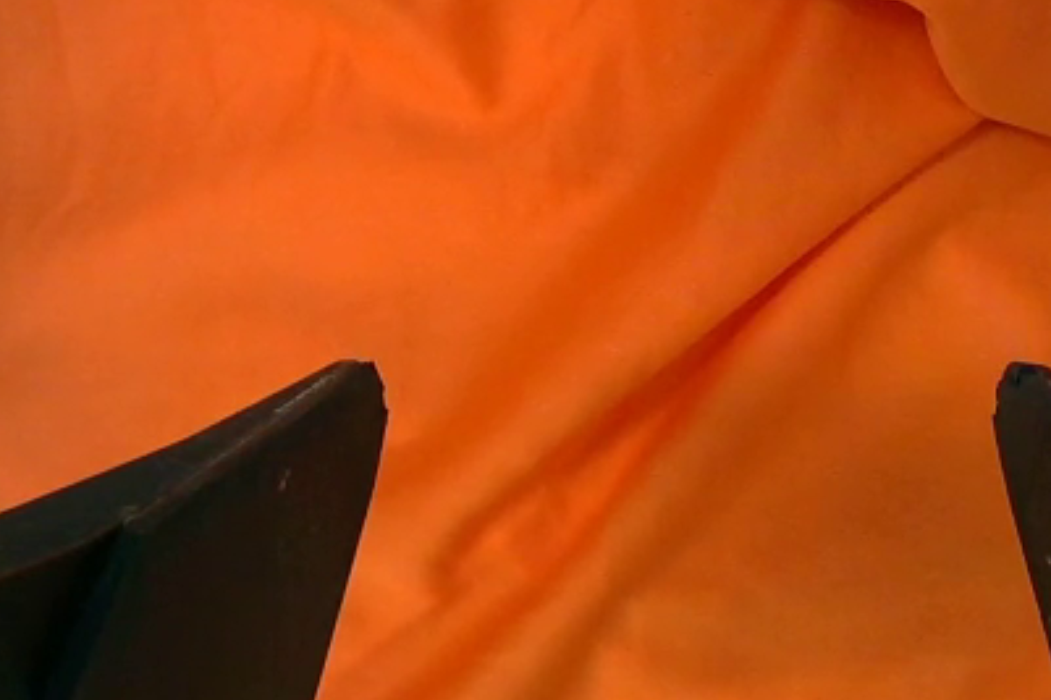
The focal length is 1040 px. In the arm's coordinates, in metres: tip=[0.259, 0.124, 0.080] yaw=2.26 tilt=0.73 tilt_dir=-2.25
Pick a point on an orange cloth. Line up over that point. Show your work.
Orange cloth: at (695, 38)
Spot straight below the gripper: (747, 296)
Gap right in the image ~ -0.011 m
Gap up in the image ~ 0.054 m
Image right, in the arm's axes = (cos(yaw), sin(yaw)) = (cos(2.26), sin(2.26)) = (-0.636, 0.772)
Image up, in the arm's axes = (-sin(yaw), cos(yaw)) = (-0.772, -0.636)
Move = gap right * image right + gap up * image up = -0.011 * (-0.636, 0.772) + 0.054 * (-0.772, -0.636) = (-0.035, -0.043) m
Target = tip + move = (0.259, 0.124) + (-0.035, -0.043) = (0.224, 0.081) m
Distance to move = sqrt((-0.035)**2 + (-0.043)**2) = 0.055 m
Lined up to begin with (within 0.02 m)? 0.055 >= 0.02, so no
